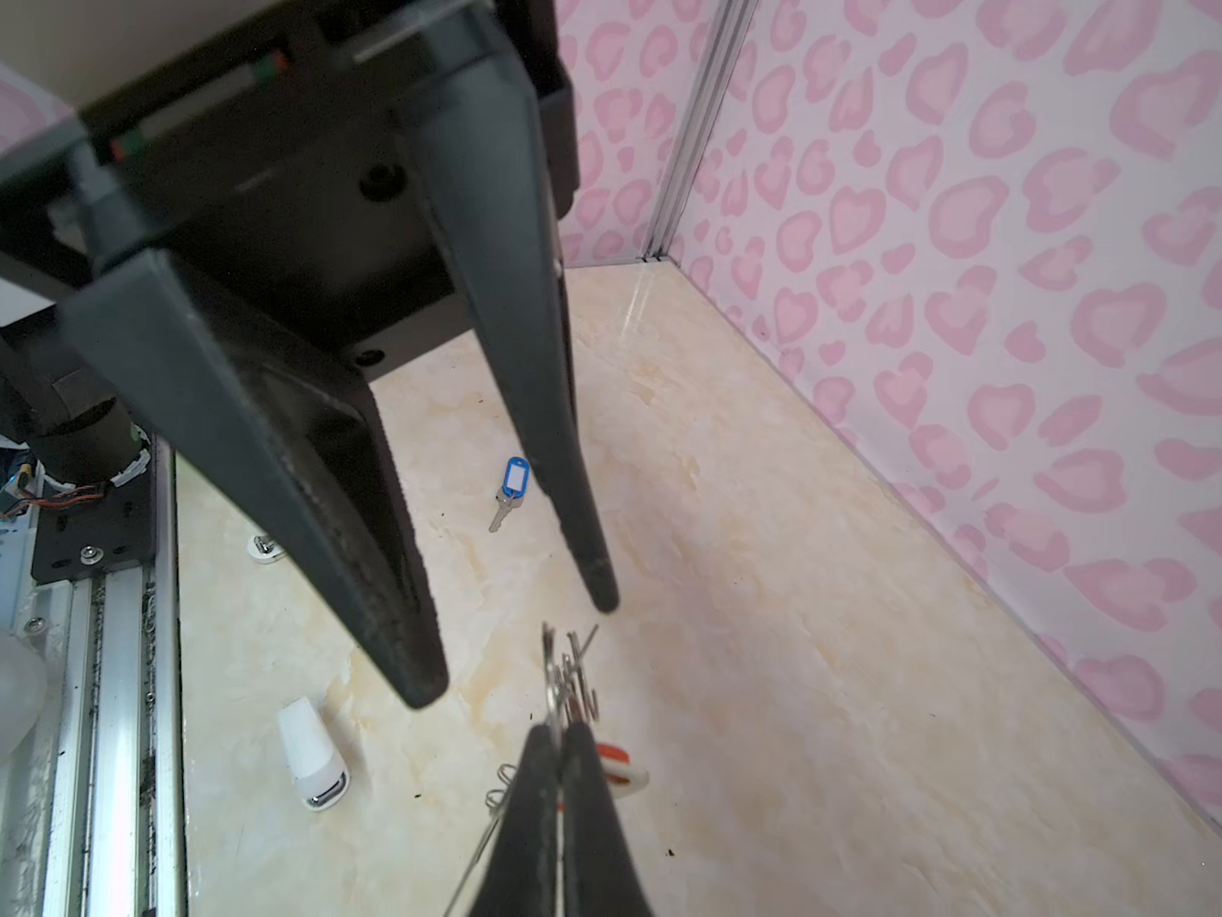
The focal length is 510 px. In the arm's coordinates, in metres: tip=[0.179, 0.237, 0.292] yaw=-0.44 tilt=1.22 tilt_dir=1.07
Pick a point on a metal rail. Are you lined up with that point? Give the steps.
Metal rail: at (118, 674)
Going straight down, the gripper lands at: (463, 900)
Offset right in the picture ≈ -0.240 m
Offset up in the picture ≈ 0.108 m
Picture right, in the arm's axes = (cos(yaw), sin(yaw)) = (cos(-0.44), sin(-0.44)) = (0.905, -0.426)
Picture up, in the arm's axes = (-sin(yaw), cos(yaw)) = (0.426, 0.905)
Move = offset right × picture right + offset up × picture up = -0.240 × (0.905, -0.426) + 0.108 × (0.426, 0.905) = (-0.171, 0.200) m
Target = tip + move = (0.179, 0.237) + (-0.171, 0.200) = (0.008, 0.437) m
Distance to move = √((-0.171)² + 0.200²) = 0.263 m
Lined up (within 0.02 m)? 0.263 ≥ 0.02, so no
